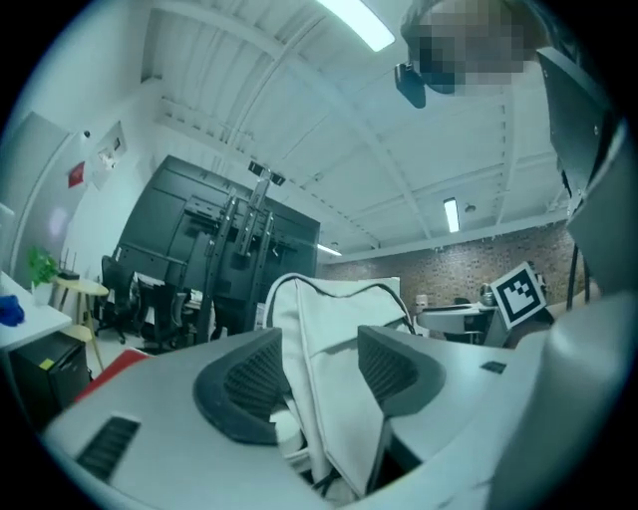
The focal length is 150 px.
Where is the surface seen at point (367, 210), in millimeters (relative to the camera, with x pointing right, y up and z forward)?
(1038, 871, 2998)

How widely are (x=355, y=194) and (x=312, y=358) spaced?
2859 mm

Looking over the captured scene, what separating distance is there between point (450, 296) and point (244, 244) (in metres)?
3.93

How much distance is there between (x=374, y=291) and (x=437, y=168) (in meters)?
2.55

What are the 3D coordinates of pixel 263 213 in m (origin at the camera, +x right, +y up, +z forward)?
(-0.315, 0.226, 0.839)

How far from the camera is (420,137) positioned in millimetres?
1382

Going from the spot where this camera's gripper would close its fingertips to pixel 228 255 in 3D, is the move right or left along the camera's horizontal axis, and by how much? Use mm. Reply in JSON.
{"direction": "left", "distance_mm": 460}

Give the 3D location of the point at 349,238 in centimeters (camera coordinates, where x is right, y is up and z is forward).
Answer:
(93.2, 40.2, 434.4)

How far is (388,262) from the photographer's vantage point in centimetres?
408.4

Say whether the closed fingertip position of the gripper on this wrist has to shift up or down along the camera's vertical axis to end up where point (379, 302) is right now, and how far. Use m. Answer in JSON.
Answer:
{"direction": "down", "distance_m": 0.056}

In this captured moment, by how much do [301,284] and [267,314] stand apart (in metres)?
0.08

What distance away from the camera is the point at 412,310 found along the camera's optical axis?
3.15 metres

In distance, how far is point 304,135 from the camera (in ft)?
5.39

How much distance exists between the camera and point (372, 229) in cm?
377.0

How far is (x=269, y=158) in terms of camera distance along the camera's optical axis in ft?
6.66

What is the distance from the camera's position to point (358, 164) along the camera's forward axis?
78.71 inches

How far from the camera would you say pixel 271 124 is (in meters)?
1.49

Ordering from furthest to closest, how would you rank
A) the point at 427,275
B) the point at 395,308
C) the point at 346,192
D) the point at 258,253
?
the point at 427,275 > the point at 346,192 > the point at 258,253 > the point at 395,308

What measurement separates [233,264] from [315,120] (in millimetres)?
1808

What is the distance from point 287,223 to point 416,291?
3.62 meters

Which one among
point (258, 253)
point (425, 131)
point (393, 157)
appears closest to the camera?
point (258, 253)

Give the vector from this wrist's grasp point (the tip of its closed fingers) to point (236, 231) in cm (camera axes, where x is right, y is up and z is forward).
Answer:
(-43.2, 16.2, 62.2)

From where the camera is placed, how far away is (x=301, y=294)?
220 mm

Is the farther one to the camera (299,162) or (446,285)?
(446,285)

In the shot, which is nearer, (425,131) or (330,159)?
(425,131)

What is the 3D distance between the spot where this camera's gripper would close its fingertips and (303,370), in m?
0.07

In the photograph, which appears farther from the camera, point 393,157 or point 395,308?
point 393,157
